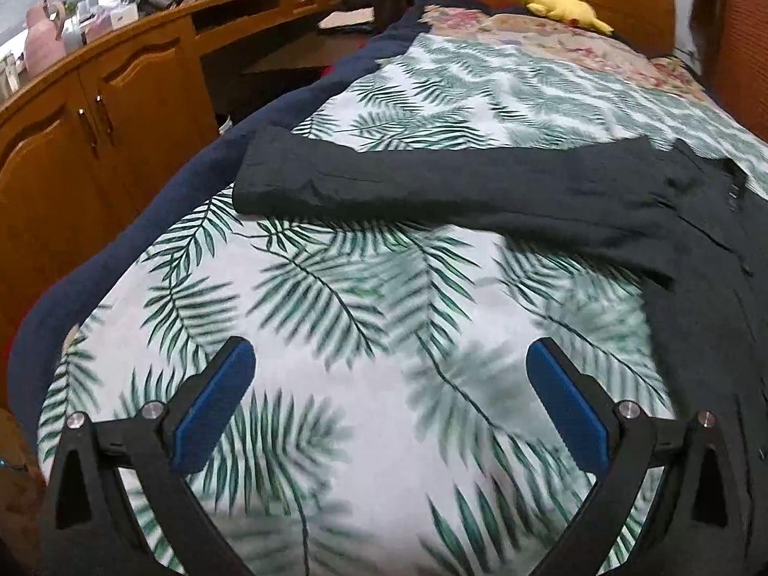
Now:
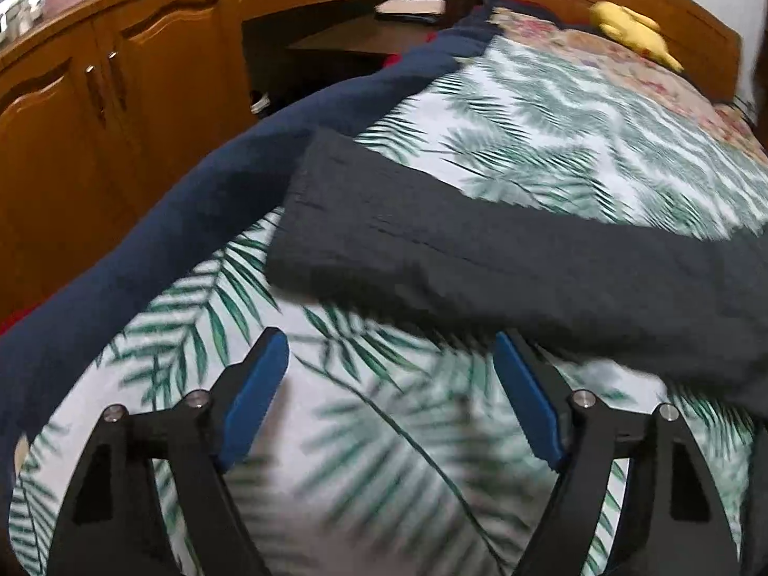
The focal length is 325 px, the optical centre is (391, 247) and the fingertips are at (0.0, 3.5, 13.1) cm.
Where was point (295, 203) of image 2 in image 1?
[247, 165]
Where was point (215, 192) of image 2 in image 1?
[202, 173]
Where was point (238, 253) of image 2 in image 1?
[218, 200]
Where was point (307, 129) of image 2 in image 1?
[255, 129]
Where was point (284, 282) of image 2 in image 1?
[243, 207]
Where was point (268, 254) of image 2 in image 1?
[233, 194]
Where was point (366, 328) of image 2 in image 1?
[291, 226]
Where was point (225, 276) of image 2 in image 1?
[211, 212]
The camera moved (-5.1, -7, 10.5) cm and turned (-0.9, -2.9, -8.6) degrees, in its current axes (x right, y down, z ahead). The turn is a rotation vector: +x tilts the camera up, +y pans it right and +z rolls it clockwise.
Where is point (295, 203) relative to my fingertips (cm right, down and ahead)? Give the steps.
In image 1: (247, 165)
Lens distortion: too large to triangulate
Depth ≈ 15.1 cm
Right of the camera ≈ -4.6 cm
Down from the camera ≈ -2.1 cm
Offset = (right, down, depth) - fingertips = (-4.6, -2.1, 15.1) - (0.0, 3.5, 13.1) = (-4.6, -5.6, 2.0) cm
Between the fingers? no
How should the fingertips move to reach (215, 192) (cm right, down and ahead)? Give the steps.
In image 1: (202, 173)
Lens distortion: too large to triangulate
Depth ≈ 18.4 cm
Right of the camera ≈ -11.3 cm
Down from the camera ≈ -3.5 cm
Offset = (right, down, depth) - fingertips = (-11.3, -3.5, 18.4) - (0.0, 3.5, 13.1) = (-11.3, -7.0, 5.3) cm
Between the fingers? no
